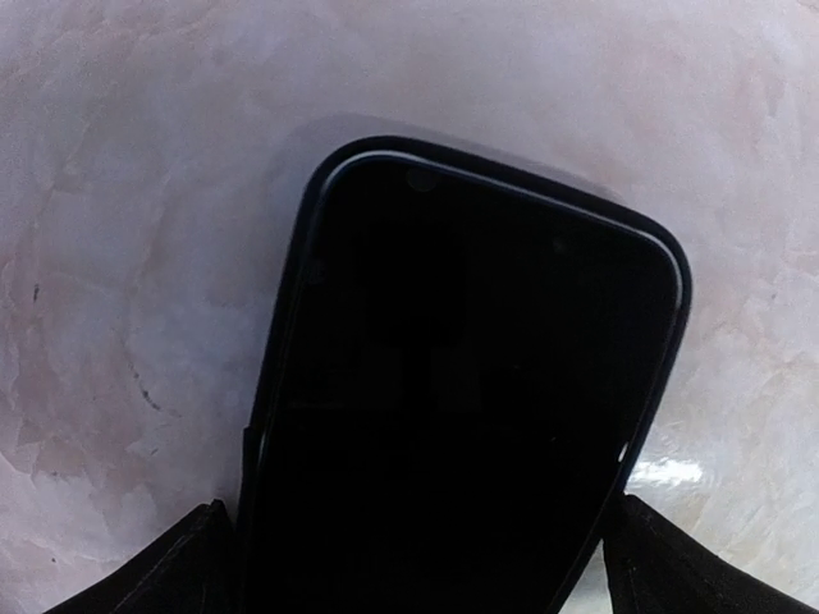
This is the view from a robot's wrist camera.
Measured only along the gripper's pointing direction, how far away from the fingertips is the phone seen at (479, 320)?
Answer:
roughly 1.1 cm
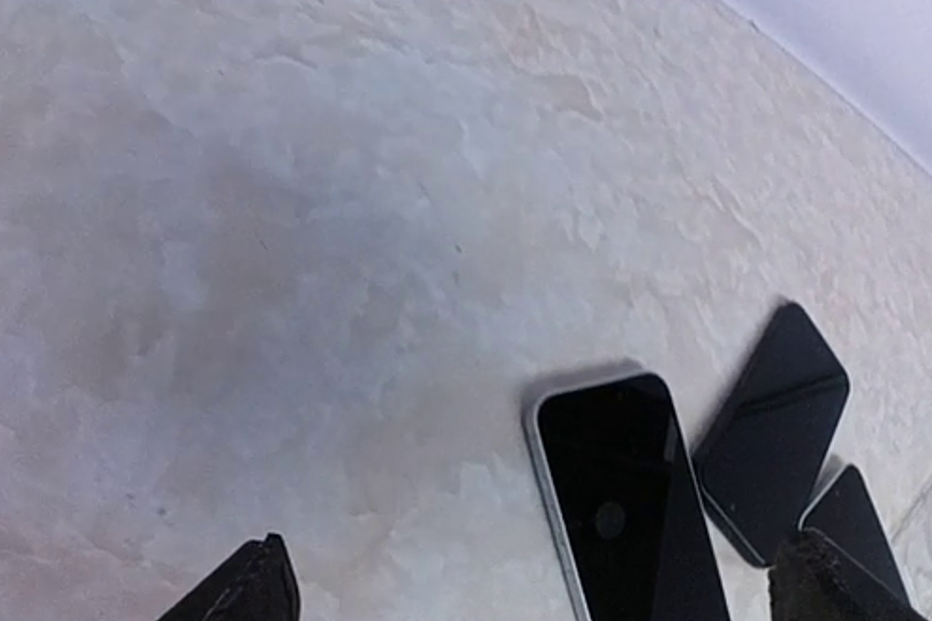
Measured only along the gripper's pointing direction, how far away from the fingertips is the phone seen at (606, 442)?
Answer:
roughly 13.3 cm
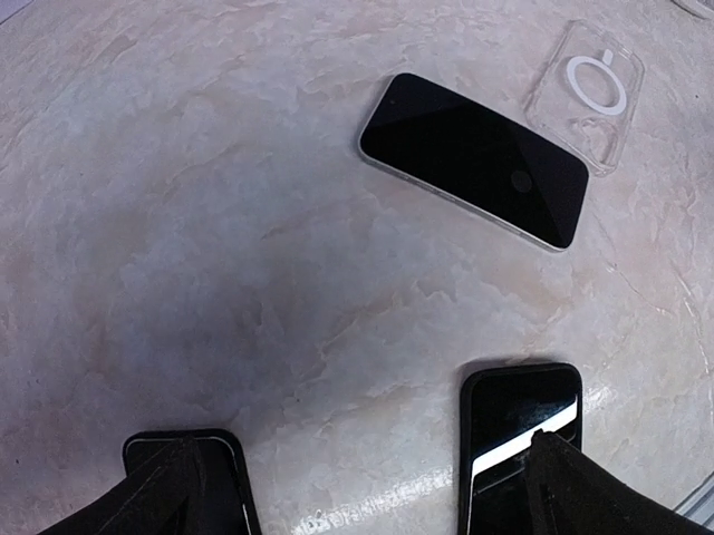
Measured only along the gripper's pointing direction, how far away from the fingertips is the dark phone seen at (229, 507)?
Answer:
roughly 4.3 cm
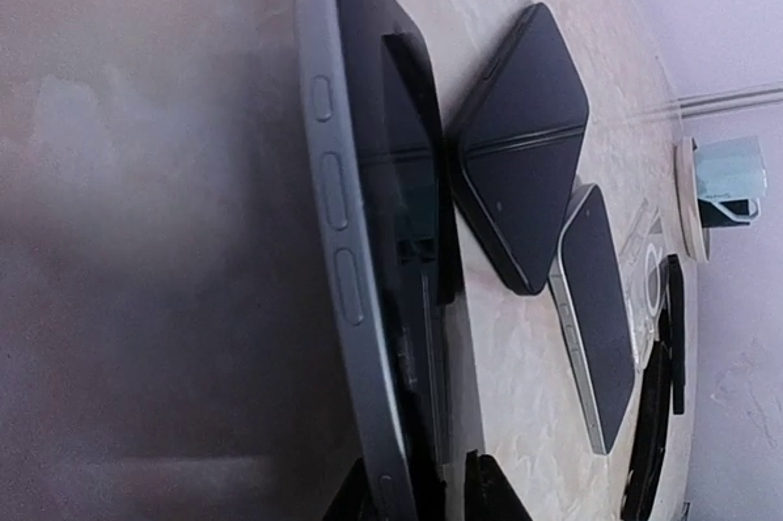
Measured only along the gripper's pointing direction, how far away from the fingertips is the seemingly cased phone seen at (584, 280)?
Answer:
roughly 11.5 cm
